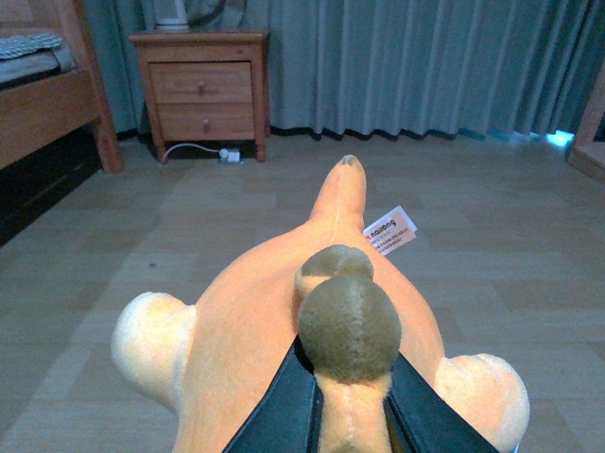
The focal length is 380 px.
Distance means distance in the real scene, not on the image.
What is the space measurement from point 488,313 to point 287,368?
2.934ft

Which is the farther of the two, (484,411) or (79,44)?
(79,44)

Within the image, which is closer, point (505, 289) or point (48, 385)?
point (48, 385)

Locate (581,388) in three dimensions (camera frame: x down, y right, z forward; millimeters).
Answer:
(295, 520, 693)

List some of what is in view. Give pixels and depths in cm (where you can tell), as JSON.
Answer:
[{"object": "orange plush toy", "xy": [274, 312], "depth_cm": 10.5}, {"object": "white label", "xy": [390, 230]}]

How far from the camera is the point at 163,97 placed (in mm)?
1486

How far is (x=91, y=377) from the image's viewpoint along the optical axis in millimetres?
704

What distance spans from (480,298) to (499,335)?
10.8cm

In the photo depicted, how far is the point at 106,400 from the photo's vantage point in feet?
2.173

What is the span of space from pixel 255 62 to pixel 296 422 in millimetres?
1545

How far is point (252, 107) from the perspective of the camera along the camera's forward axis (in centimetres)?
151.9

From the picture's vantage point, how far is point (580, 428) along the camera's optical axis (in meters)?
0.628

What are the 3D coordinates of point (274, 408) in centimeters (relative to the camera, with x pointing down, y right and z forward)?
(3.1, -0.5, 6.6)

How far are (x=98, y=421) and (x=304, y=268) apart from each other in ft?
2.321

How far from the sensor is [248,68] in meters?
1.448

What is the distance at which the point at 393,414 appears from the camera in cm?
6.7

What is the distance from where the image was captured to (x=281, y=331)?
0.093m

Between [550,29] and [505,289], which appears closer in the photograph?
[505,289]
